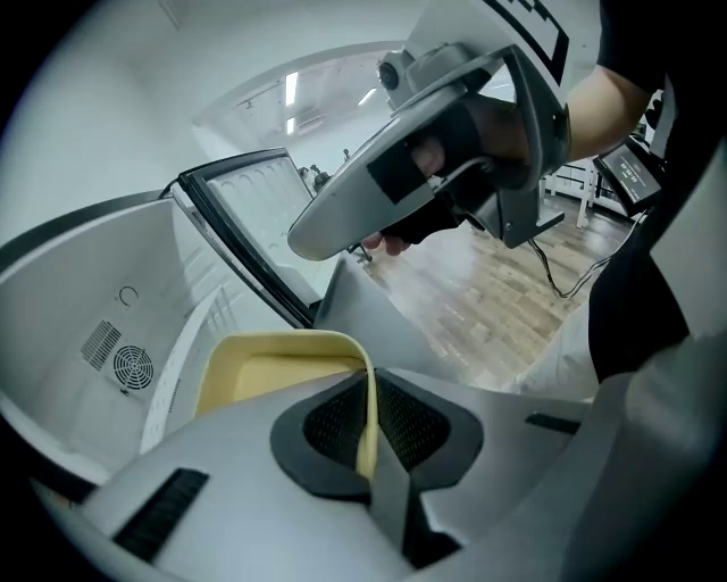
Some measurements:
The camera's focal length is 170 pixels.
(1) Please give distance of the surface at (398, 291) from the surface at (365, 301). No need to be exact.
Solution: Around 1100 millimeters.
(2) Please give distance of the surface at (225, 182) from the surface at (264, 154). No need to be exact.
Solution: Around 187 millimeters.
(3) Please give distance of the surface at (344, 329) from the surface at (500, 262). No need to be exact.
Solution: Around 1511 millimeters.
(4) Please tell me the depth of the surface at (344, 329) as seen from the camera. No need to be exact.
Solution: Around 460 millimeters.
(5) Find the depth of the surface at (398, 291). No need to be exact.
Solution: Around 1560 millimeters.
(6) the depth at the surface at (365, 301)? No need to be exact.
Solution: Around 501 millimeters.
